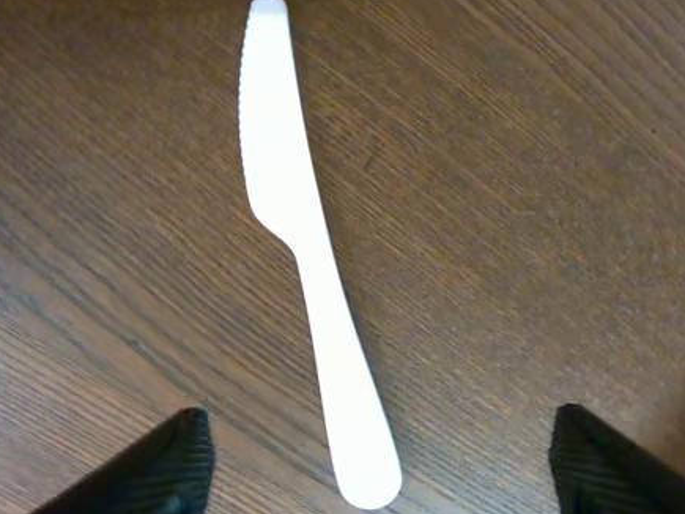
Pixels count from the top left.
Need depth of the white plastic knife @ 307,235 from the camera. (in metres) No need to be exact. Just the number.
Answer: 0.17
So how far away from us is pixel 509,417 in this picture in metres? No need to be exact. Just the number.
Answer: 0.18
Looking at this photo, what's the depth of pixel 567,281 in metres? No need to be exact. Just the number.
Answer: 0.18
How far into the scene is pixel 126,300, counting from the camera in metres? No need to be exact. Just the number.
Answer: 0.17
